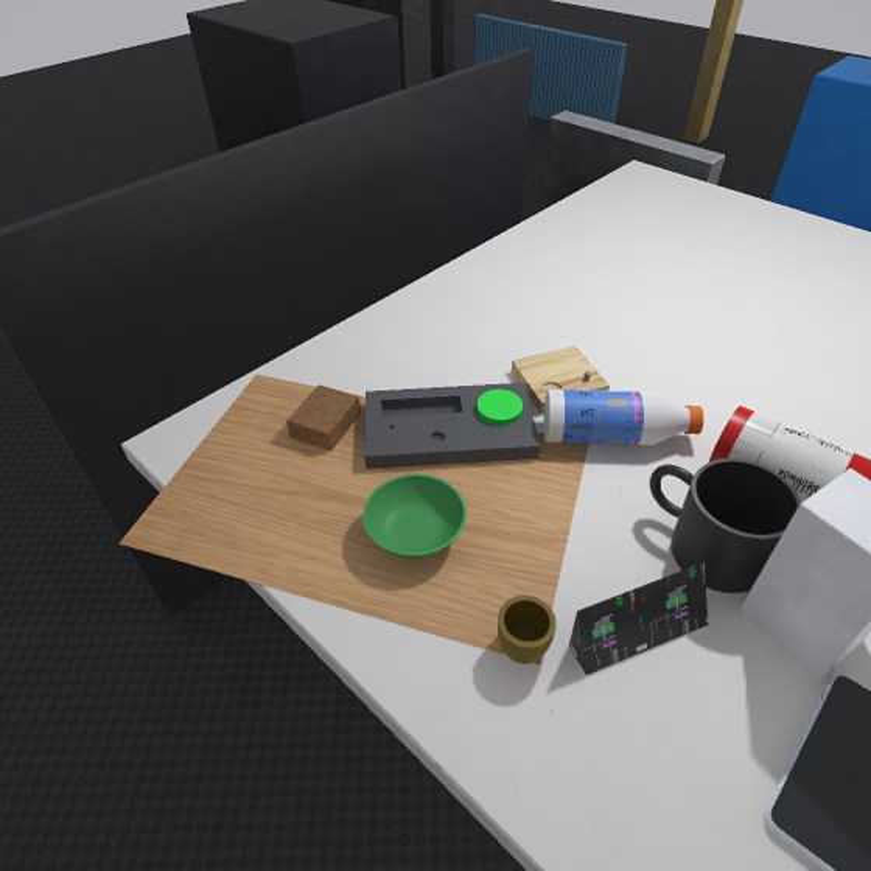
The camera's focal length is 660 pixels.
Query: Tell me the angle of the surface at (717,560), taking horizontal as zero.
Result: 89 deg.
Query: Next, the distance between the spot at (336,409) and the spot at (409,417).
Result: 3.1 in.
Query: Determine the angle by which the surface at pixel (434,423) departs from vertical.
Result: 89 deg.
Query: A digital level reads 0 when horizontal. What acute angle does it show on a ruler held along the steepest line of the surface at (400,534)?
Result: 1 deg.
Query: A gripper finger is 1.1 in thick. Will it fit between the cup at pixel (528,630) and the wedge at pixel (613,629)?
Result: No.
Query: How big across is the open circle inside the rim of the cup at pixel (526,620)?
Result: 1.4 in.
